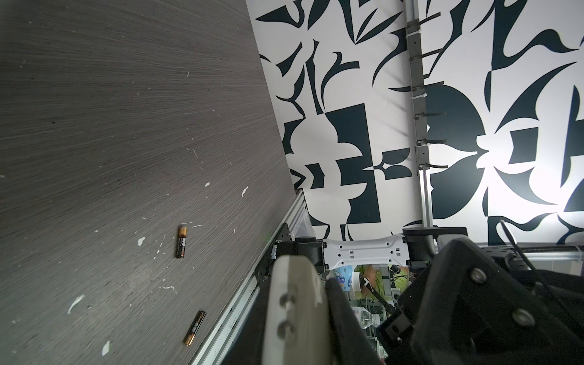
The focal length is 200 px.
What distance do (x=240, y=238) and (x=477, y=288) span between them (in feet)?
1.355

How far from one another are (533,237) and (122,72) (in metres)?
1.099

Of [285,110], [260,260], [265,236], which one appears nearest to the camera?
[260,260]

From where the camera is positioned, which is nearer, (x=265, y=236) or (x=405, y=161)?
(x=265, y=236)

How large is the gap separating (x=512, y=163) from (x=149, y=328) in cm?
91.7

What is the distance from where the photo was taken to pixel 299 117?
0.740 metres

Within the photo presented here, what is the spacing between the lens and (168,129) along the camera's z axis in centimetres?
32.3

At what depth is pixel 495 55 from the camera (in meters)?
0.538

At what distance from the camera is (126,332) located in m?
0.242

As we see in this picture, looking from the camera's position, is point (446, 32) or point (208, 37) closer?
point (208, 37)

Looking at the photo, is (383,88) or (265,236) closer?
(265,236)

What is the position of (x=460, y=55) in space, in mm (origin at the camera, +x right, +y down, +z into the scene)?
(441, -303, 558)

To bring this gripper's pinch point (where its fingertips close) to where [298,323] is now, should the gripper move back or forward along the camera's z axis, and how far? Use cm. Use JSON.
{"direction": "back", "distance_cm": 3.2}

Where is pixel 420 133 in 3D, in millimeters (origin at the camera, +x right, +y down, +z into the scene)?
(368, -117, 622)

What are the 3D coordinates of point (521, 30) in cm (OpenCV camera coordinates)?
(55.7, -33.6, 51.0)

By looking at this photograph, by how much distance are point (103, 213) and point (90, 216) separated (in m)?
0.012

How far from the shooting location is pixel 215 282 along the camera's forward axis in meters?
0.372

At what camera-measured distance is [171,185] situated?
31.6cm

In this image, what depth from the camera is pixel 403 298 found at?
0.159 meters

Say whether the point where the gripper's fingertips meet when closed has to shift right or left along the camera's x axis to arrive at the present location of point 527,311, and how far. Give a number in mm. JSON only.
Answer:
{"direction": "right", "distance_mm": 113}

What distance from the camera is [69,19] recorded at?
22.7 cm

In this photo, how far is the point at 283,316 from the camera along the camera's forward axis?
0.063 meters

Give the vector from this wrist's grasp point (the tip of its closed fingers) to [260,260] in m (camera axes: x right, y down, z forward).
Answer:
(-0.095, 0.150, 0.414)

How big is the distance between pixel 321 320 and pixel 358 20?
0.725m

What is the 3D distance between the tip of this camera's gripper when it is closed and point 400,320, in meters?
0.132

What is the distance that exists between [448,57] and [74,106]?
78.0cm

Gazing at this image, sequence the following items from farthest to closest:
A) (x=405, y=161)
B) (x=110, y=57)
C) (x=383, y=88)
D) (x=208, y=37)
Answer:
1. (x=405, y=161)
2. (x=383, y=88)
3. (x=208, y=37)
4. (x=110, y=57)
